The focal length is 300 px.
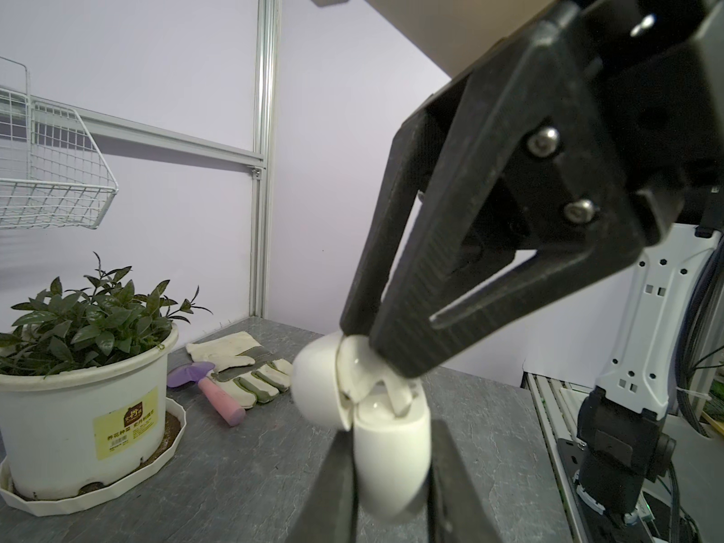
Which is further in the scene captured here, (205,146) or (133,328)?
(205,146)

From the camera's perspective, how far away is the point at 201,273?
73.0cm

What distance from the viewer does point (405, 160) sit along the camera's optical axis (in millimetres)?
99

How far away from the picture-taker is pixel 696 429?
527 mm

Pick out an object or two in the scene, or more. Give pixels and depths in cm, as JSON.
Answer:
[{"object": "open case", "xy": [392, 452], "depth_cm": 7.2}]

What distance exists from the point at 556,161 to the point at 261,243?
866 mm

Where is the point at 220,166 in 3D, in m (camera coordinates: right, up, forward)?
(-0.325, 0.229, 0.733)

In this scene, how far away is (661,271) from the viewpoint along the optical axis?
0.29 meters

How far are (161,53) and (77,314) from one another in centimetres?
47.1

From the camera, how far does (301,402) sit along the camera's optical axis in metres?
0.08

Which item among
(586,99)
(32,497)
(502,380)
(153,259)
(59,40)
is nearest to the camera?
(586,99)

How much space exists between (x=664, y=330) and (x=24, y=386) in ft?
1.98

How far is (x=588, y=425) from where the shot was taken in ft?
1.11

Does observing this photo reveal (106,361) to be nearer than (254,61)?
Yes

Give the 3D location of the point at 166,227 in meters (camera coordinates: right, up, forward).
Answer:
(-0.387, 0.082, 0.637)

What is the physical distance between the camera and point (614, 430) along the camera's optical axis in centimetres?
32.0

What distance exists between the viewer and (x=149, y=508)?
1.121ft

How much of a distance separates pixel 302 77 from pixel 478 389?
80.2 centimetres
